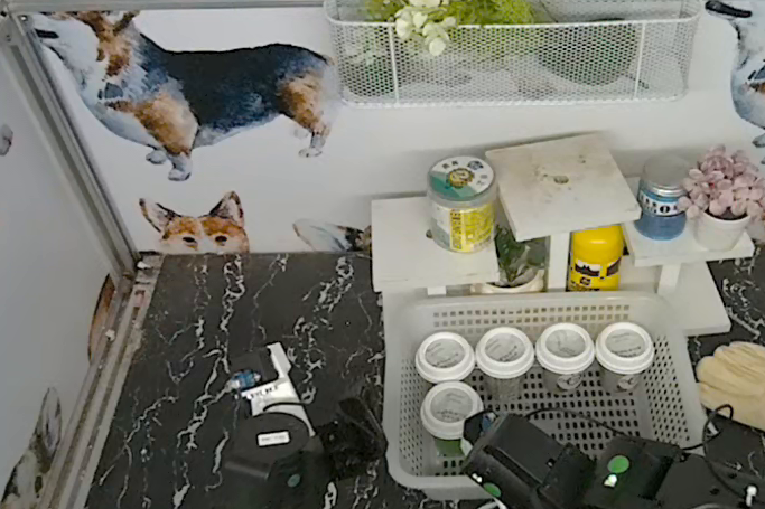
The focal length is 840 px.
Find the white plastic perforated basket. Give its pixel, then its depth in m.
(669, 403), 0.987 m
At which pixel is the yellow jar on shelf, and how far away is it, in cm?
(596, 257), 109.9 cm
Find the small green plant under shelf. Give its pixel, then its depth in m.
(518, 260), 1.124 m
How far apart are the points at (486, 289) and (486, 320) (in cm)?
4.3
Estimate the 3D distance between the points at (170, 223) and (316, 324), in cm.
27.9
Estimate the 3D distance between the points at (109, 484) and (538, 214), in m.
0.606
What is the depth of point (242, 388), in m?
0.706
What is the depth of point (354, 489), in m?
0.995
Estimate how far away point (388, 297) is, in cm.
116.7
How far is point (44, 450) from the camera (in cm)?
105.5
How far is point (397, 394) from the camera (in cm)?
96.3
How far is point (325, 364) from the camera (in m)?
1.113
